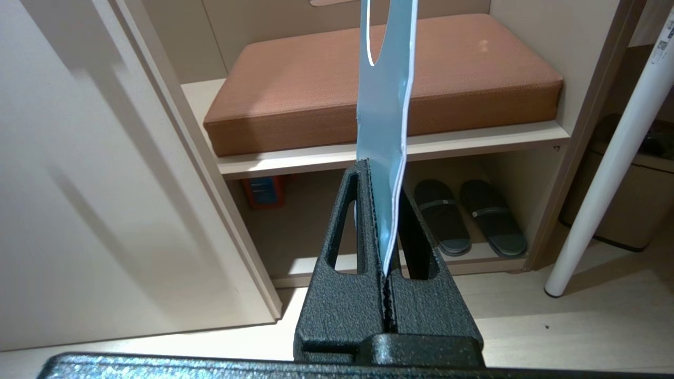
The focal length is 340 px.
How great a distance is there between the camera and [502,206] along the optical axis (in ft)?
3.048

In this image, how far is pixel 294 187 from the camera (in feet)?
3.795

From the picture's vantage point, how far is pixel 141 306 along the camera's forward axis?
2.647 ft

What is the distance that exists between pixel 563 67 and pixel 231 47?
849 millimetres

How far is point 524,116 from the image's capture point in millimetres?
654

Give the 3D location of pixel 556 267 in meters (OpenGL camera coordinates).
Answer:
(0.498, -0.177, -0.772)

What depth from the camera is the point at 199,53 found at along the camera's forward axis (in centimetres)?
102.1

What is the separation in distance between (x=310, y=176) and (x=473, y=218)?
1.767ft

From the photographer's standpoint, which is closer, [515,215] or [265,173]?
[265,173]

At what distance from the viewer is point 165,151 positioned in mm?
533

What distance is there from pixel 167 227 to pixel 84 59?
1.035 ft

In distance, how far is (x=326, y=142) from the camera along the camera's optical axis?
2.289 ft

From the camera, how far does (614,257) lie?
88.7 cm

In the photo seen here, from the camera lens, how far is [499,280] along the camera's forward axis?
2.894ft

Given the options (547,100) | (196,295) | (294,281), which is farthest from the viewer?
(294,281)

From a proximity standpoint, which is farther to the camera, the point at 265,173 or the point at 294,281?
the point at 294,281

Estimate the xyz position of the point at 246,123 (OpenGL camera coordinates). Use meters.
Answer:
(-0.182, 0.131, -0.674)

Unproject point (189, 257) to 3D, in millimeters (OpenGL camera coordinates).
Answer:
(-306, -140, -699)

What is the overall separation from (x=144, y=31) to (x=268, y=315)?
0.669 m

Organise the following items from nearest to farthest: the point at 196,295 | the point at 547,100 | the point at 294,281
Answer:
1. the point at 547,100
2. the point at 196,295
3. the point at 294,281

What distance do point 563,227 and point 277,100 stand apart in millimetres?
818

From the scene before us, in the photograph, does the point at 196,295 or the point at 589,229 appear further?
the point at 196,295

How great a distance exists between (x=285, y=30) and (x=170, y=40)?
1.130 ft
